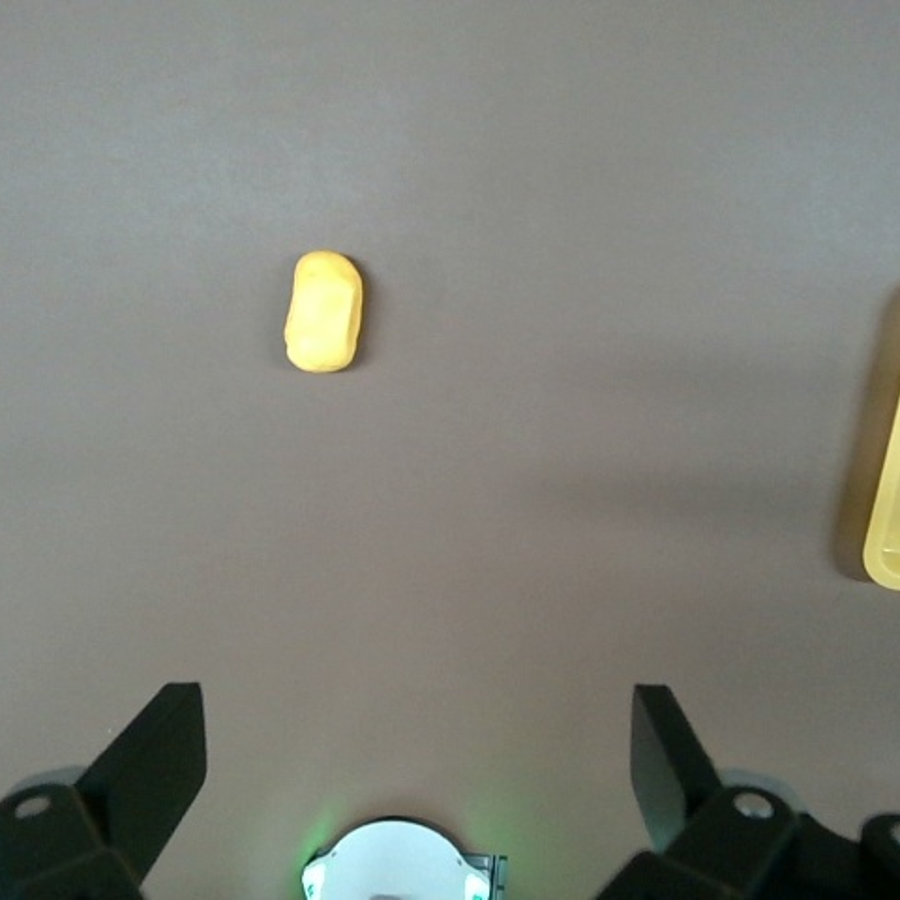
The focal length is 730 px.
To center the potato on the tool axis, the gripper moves 96 millimetres to the left and 137 millimetres up.
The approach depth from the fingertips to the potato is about 392 millimetres.
